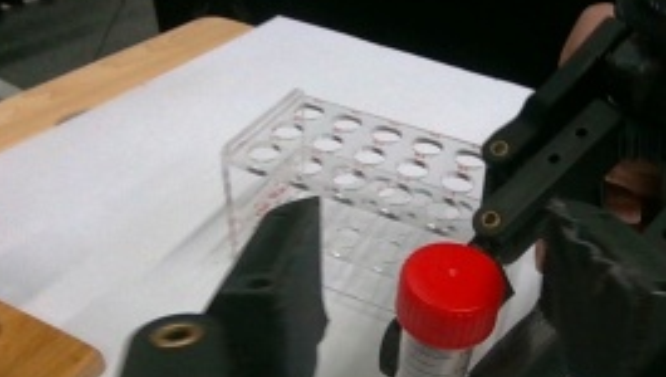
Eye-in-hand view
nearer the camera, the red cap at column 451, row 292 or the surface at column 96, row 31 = red cap at column 451, row 292
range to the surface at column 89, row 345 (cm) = 25.3
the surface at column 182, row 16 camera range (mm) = 1512
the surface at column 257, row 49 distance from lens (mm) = 552
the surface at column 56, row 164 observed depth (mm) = 389
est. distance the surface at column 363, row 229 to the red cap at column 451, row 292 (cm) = 17.2
